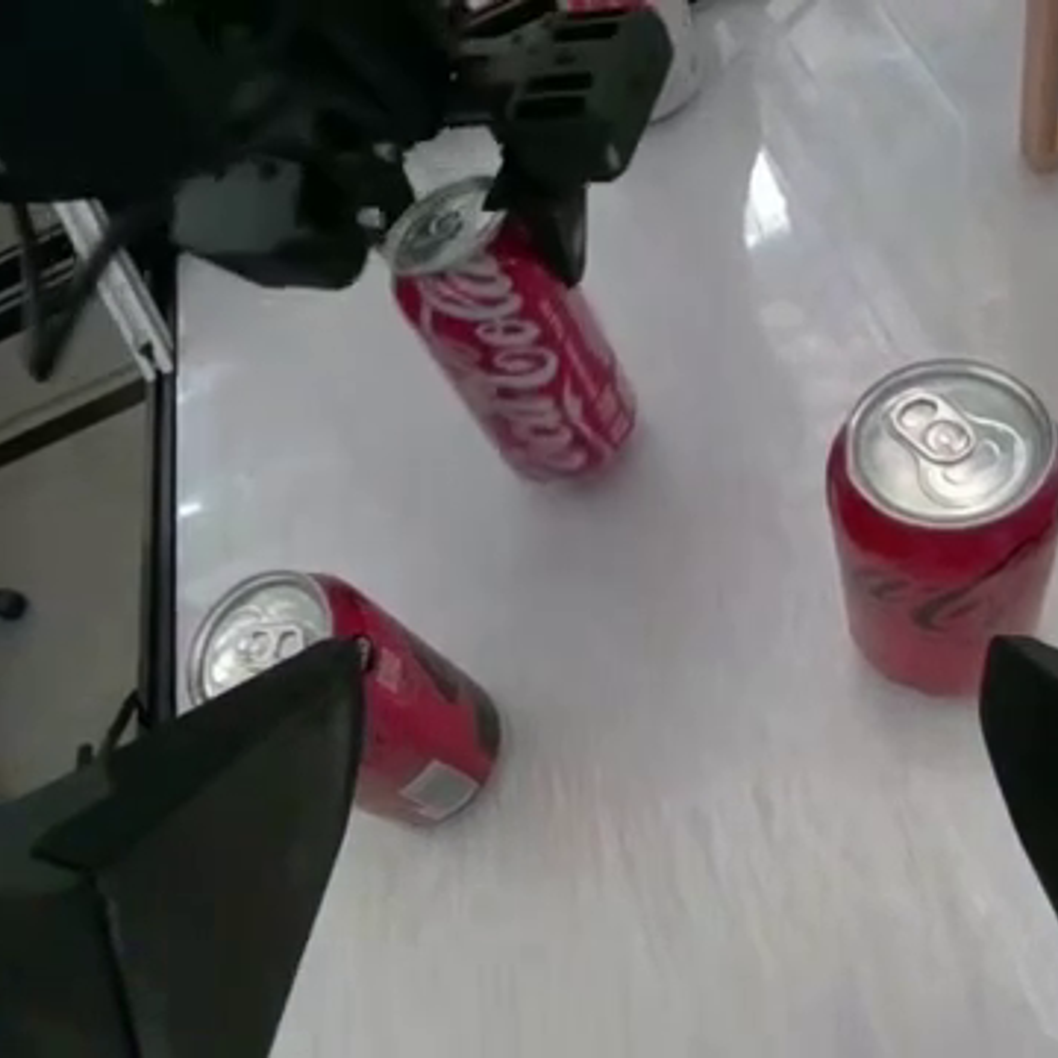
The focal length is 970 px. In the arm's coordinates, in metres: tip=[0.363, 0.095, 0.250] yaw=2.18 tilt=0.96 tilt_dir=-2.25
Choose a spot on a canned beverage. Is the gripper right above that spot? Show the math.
Canned beverage: pixel (947, 465)
Spot straight below the gripper: (914, 967)
Offset right in the picture ~ 0.039 m
Offset up in the picture ~ 0.105 m
Picture right, in the arm's axes = (cos(yaw), sin(yaw)) = (cos(2.18), sin(2.18)) = (-0.572, 0.820)
Picture up, in the arm's axes = (-sin(yaw), cos(yaw)) = (-0.820, -0.572)
Move = offset right * picture right + offset up * picture up = 0.039 * (-0.572, 0.820) + 0.105 * (-0.820, -0.572) = (-0.108, -0.028) m
Goal = tip + move = (0.363, 0.095) + (-0.108, -0.028) = (0.255, 0.067) m
Distance to move = sqrt((-0.108)**2 + (-0.028)**2) = 0.112 m
Lined up (within 0.02 m)? 0.112 >= 0.02, so no
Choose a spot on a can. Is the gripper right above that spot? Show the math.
Can: pixel (509, 327)
Spot straight below the gripper: (914, 967)
Offset right in the picture ~ -0.088 m
Offset up in the picture ~ 0.188 m
Picture right, in the arm's axes = (cos(yaw), sin(yaw)) = (cos(2.18), sin(2.18)) = (-0.572, 0.820)
Picture up, in the arm's axes = (-sin(yaw), cos(yaw)) = (-0.820, -0.572)
Move = offset right * picture right + offset up * picture up = -0.088 * (-0.572, 0.820) + 0.188 * (-0.820, -0.572) = (-0.104, -0.180) m
Goal = tip + move = (0.363, 0.095) + (-0.104, -0.180) = (0.259, -0.085) m
Distance to move = sqrt((-0.104)**2 + (-0.180)**2) = 0.208 m
Lined up (within 0.02 m)? 0.208 >= 0.02, so no
